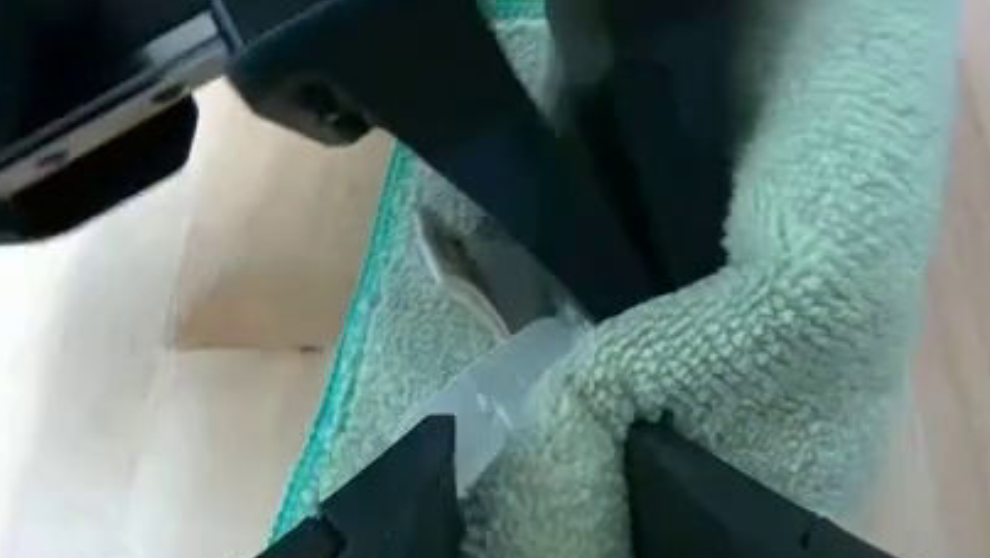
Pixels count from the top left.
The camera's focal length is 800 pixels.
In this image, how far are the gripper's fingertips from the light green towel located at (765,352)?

Around 1.3 in to the light green towel located at (765,352).

